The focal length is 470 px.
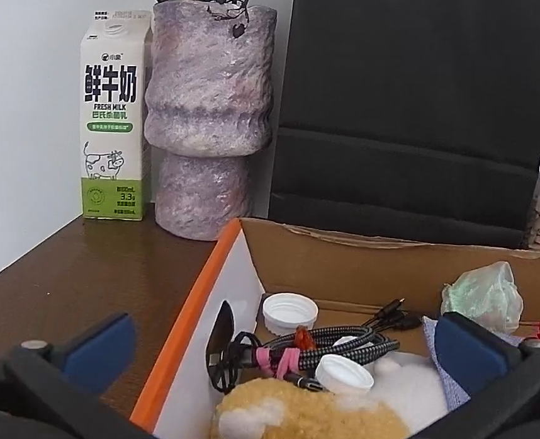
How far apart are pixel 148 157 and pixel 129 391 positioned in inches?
11.98

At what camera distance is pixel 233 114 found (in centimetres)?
43.5

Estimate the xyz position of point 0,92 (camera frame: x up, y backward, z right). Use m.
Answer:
(0.185, -0.603, -0.405)

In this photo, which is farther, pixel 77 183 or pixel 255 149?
pixel 77 183

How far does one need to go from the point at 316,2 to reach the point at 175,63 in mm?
142

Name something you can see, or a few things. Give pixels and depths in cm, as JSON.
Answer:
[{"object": "cardboard box", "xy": [415, 256], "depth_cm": 35.7}]

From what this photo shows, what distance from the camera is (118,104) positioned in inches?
18.65

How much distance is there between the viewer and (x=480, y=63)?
1.242 feet

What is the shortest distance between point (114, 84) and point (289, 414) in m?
0.393

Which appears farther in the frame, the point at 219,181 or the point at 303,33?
the point at 219,181

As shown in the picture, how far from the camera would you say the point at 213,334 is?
0.859 ft

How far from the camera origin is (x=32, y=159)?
0.629m

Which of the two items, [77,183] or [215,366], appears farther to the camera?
[77,183]

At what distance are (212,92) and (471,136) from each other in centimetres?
24.4

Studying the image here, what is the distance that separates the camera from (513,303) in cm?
31.1

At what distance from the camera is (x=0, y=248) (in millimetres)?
703

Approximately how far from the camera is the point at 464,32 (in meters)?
0.375

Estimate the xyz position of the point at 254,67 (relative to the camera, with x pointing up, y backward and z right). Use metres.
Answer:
(0.145, -0.432, -0.015)
